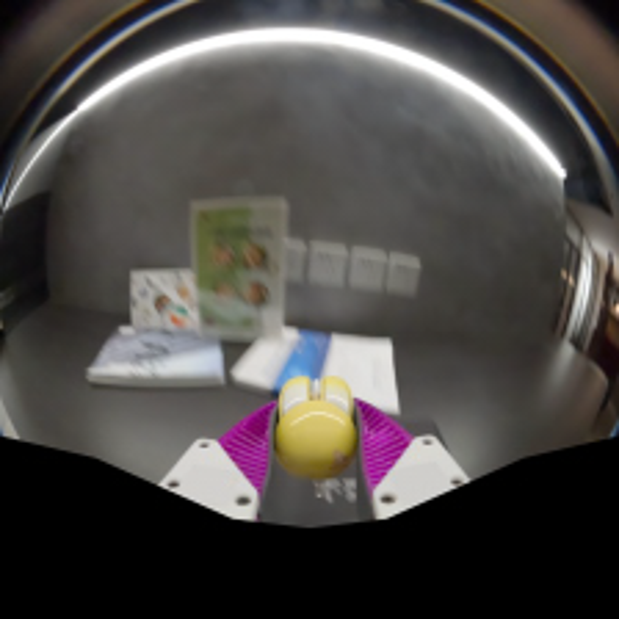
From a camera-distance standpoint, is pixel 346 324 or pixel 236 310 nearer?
pixel 236 310

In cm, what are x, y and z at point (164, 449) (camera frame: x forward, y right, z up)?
(24.6, -20.3, -19.6)

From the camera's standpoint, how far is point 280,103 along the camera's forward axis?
437 mm

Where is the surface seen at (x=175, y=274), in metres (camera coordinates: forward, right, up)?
(0.556, -0.349, 0.088)

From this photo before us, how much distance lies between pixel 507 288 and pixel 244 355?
34.41 inches

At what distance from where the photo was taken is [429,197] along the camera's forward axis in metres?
0.539

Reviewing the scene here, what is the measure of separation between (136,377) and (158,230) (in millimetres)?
393

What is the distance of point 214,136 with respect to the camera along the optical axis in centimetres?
45.8

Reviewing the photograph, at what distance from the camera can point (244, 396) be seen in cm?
39.2

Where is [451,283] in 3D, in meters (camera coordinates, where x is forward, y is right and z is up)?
(0.624, 0.419, 0.075)

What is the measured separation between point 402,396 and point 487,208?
622mm

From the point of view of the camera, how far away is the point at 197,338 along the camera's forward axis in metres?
0.524

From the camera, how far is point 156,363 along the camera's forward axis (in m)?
0.404

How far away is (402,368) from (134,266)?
777 millimetres

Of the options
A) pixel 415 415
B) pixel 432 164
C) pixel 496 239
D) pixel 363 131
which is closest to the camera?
pixel 415 415

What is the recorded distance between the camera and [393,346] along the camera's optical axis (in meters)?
0.629

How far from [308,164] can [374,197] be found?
18.1 centimetres

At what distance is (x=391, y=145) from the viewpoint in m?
0.488

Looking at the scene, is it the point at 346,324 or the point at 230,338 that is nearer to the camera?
the point at 230,338

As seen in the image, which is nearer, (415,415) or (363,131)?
(415,415)

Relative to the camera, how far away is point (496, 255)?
1.965ft

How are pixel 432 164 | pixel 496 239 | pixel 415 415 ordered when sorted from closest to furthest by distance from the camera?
pixel 415 415 → pixel 432 164 → pixel 496 239

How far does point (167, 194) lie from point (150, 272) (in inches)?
8.30
